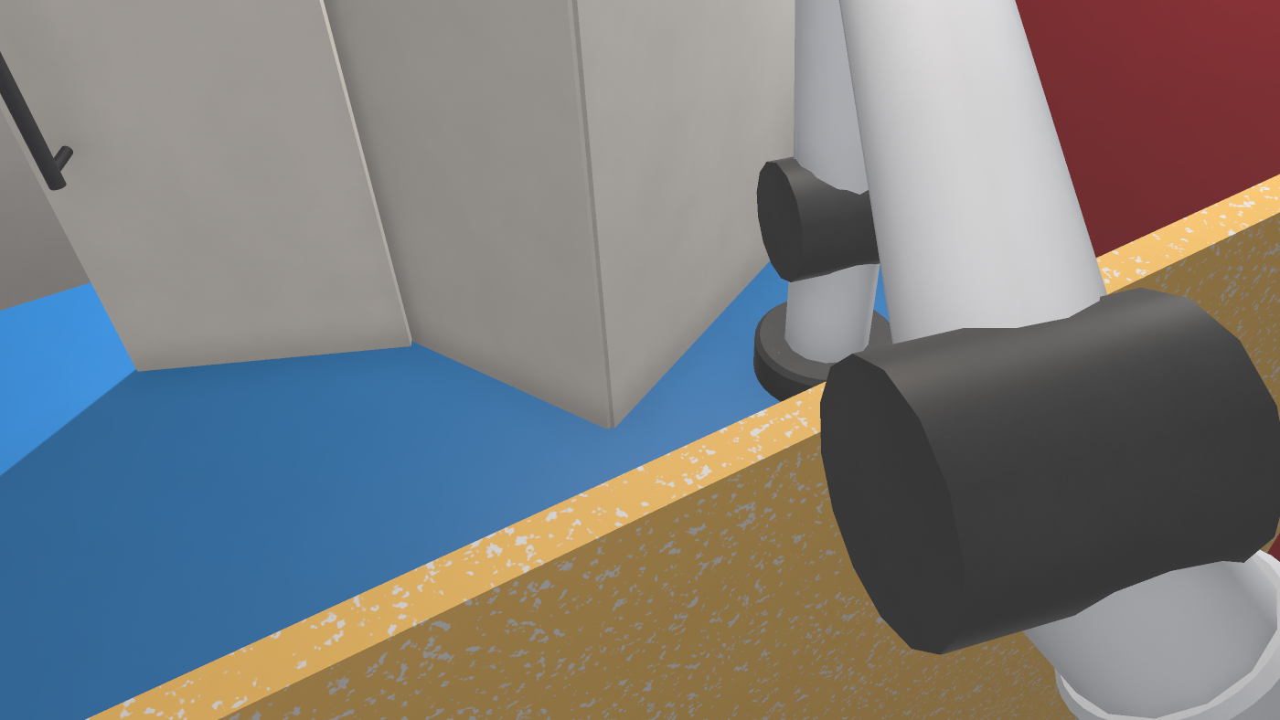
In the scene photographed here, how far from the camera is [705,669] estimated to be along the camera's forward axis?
409 mm

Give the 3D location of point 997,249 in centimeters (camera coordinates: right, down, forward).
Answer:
(10.3, -3.2, 28.1)

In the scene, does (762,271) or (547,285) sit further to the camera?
(762,271)

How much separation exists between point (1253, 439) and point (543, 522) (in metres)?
0.205

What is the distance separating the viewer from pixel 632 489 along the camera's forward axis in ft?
1.092

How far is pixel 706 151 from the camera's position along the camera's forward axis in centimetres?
70.8

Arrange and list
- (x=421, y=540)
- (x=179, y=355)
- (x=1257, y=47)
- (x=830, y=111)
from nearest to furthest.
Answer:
(x=830, y=111)
(x=421, y=540)
(x=179, y=355)
(x=1257, y=47)

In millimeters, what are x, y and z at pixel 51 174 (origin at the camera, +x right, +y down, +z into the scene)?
(-391, -124, 647)

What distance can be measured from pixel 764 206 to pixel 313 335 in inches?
15.09

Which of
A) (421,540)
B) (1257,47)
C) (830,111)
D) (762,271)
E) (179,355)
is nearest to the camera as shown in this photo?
(830,111)

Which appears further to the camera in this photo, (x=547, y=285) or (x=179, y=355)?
(x=179, y=355)

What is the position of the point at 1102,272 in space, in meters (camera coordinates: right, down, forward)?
(0.195, -0.037, 0.411)

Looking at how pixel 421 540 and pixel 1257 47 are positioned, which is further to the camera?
pixel 1257 47

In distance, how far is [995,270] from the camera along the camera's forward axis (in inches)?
10.94

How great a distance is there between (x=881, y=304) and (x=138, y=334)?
61.3 centimetres

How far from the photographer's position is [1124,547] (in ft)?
0.791

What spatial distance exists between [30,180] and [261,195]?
2.018 ft

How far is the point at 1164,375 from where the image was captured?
0.246 meters

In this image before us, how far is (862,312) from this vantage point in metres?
0.706

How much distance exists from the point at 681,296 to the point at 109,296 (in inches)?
17.49

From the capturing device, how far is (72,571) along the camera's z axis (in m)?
0.659

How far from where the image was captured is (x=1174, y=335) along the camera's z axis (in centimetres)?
25.4

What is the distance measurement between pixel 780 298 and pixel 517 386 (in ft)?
0.797
